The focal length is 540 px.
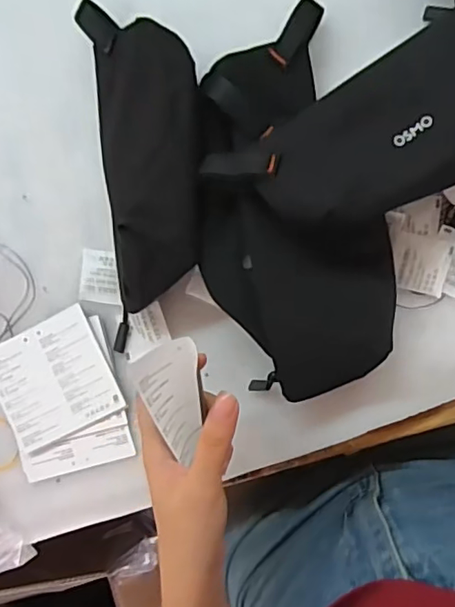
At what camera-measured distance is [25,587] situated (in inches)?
25.60

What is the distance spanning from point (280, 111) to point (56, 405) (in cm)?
28.5

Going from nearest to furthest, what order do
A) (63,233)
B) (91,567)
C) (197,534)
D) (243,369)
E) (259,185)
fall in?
(197,534)
(259,185)
(243,369)
(63,233)
(91,567)

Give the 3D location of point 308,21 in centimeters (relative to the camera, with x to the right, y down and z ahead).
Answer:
(6.2, -19.5, 42.6)

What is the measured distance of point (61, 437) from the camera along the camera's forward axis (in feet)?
1.509

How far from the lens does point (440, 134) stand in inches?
13.76

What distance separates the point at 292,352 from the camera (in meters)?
0.369

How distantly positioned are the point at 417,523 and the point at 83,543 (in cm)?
49.3

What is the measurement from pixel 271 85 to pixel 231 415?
0.768ft

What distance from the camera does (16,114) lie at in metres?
0.496

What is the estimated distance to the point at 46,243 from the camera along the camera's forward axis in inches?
19.16

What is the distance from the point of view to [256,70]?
0.409 meters

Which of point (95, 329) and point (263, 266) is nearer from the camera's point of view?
point (263, 266)

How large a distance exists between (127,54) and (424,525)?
1.286 ft

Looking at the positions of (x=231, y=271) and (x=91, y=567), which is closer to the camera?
(x=231, y=271)

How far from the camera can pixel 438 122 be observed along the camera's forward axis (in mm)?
351

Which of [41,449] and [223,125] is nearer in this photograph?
[223,125]

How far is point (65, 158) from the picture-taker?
485mm

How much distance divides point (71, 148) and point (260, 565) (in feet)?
1.230

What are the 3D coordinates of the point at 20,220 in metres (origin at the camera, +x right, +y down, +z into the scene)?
(-0.165, -0.061, 0.494)

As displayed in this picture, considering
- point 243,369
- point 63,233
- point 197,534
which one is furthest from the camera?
point 63,233

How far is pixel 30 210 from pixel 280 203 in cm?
23.2

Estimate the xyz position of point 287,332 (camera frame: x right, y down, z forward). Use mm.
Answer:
(41, 21, 367)
